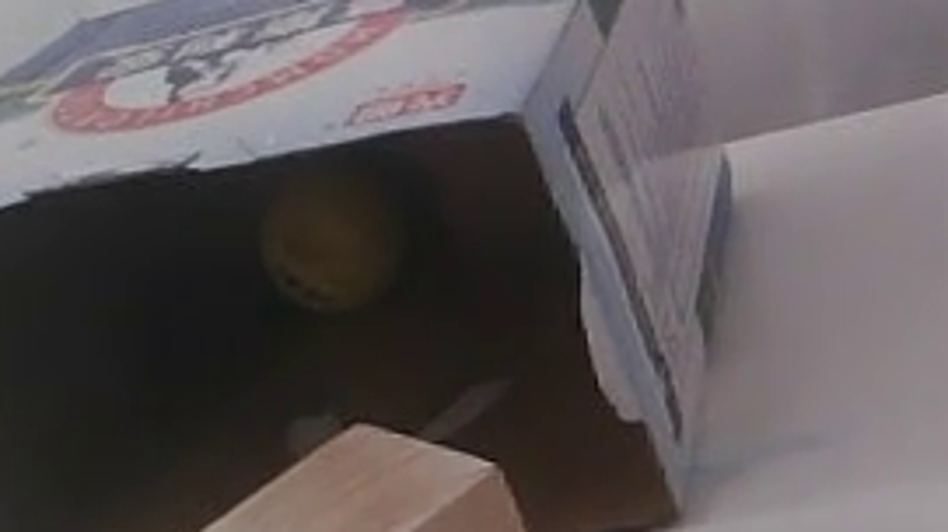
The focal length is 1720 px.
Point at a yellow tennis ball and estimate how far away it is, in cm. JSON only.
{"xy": [334, 232], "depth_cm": 65.6}
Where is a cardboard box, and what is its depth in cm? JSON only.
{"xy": [36, 320], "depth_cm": 57.9}
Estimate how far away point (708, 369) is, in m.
0.572
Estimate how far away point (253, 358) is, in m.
0.678
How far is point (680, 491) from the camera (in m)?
0.499
